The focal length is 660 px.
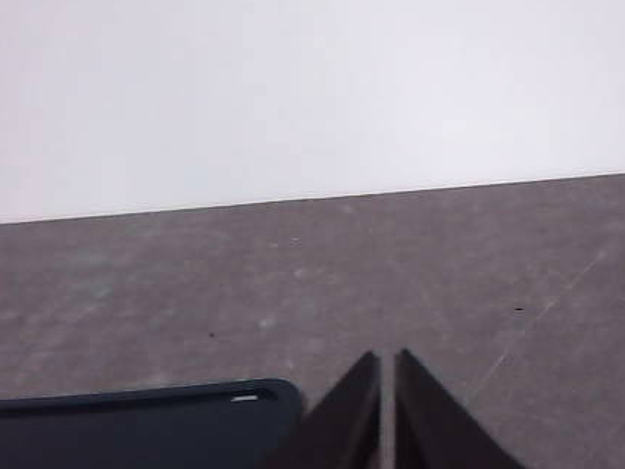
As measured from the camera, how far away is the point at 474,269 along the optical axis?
1.786 feet

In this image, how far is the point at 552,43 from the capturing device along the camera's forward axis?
65.7 cm

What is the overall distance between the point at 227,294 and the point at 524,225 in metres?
0.285

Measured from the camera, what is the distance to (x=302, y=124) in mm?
707

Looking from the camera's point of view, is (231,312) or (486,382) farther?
(231,312)

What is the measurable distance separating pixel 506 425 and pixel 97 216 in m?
0.550

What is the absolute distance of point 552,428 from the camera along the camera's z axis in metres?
0.357

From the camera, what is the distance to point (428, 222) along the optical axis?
2.145 ft

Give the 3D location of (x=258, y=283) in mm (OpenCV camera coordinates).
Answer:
(-46, 41, 572)

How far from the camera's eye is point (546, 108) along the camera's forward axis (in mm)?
684

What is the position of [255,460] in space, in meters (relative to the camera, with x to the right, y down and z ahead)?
(-0.029, 0.119, 0.359)

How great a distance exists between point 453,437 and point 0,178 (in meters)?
0.756

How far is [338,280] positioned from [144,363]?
167 mm

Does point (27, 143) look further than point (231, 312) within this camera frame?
Yes

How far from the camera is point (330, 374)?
431 mm

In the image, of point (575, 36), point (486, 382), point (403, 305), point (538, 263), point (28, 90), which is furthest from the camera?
point (28, 90)

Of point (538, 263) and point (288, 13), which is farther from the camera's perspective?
point (288, 13)

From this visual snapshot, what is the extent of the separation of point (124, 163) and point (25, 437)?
0.384m

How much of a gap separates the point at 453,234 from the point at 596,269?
0.142 m

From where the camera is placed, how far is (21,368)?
485 mm

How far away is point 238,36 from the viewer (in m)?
0.674

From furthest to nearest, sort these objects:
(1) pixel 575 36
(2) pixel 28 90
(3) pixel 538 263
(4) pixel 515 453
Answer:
(2) pixel 28 90
(1) pixel 575 36
(3) pixel 538 263
(4) pixel 515 453

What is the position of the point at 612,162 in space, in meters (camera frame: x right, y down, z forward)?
(0.331, -0.080, 0.703)
